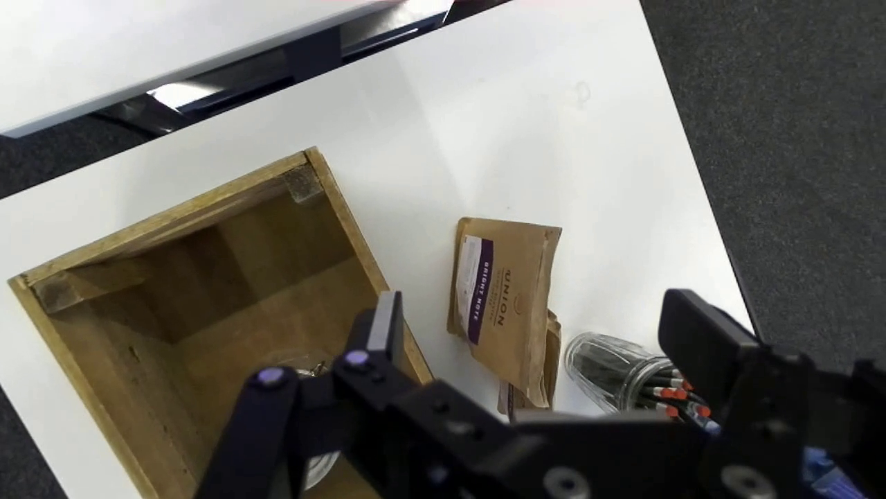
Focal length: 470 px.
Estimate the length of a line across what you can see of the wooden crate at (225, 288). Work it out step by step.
True span ≈ 21.8 cm
Edge pixels: (81, 397), (370, 253)
Span in pixels = √((370 - 81)² + (397 - 253)²) = 323 px
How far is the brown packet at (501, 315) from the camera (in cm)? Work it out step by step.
True span ≈ 12.7 cm
Edge pixels: (497, 375), (508, 221)
Span in pixels = √((508 - 497)² + (375 - 221)²) = 154 px
Depth = focal length · true span / span in pixels = 470 · 12.7 / 154 = 38.8 cm
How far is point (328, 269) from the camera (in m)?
0.482
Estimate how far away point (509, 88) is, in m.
0.507
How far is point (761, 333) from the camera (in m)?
1.416
